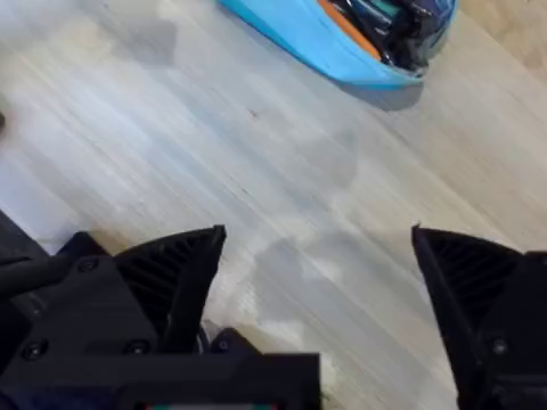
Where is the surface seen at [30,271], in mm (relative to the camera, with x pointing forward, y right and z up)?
(343, -187, -51)

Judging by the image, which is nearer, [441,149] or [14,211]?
[441,149]

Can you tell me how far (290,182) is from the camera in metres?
0.412

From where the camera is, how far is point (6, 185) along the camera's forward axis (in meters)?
0.445

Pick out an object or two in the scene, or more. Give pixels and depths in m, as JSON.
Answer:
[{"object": "slim dark pen", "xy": [401, 24], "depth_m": 0.372}]

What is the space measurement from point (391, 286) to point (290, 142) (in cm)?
17.3

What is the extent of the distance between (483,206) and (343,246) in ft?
0.466

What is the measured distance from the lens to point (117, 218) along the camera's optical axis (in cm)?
43.3

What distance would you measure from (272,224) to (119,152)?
0.557 ft

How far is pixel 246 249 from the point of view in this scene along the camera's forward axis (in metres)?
0.418

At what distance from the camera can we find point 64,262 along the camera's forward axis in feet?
1.298

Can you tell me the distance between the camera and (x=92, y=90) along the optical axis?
434 mm

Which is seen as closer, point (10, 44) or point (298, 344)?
point (298, 344)

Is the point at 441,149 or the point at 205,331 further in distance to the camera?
the point at 205,331

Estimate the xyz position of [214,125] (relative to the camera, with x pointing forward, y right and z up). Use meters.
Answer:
(0.420, -0.057, 0.079)

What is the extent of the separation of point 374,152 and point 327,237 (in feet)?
0.314

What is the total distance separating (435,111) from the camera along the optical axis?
1.291ft

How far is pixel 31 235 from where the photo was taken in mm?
443
